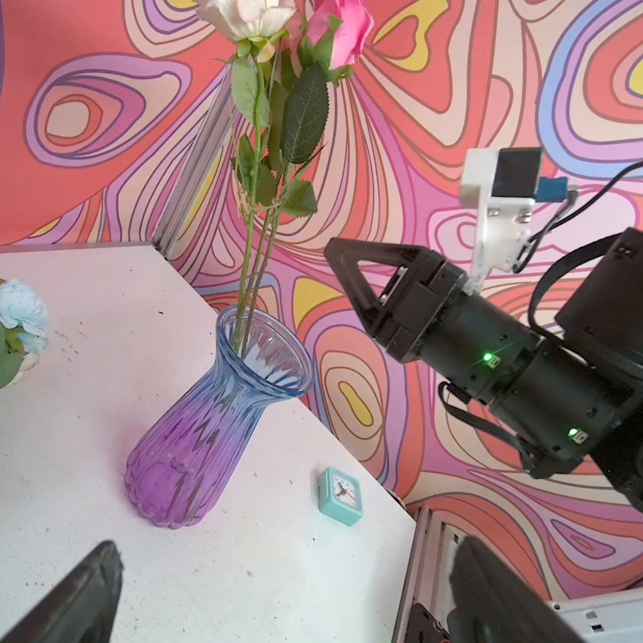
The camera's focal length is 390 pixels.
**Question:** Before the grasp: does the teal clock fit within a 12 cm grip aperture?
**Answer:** yep

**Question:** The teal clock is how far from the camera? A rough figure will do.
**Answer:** 57 cm

